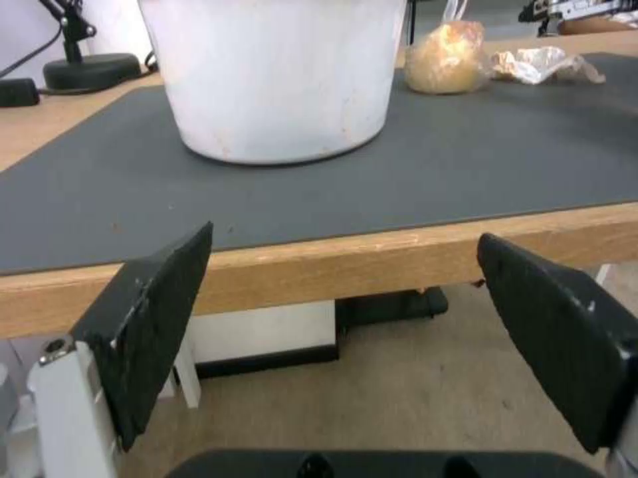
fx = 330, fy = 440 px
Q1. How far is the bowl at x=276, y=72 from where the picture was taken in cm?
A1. 19.7

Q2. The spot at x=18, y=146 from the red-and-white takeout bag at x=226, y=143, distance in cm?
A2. Red-and-white takeout bag not found.

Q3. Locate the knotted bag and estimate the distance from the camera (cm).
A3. x=445, y=57, 35.3 cm

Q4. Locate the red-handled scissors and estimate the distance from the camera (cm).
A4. No red-handled scissors visible.

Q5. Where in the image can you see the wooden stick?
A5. Not in the image.

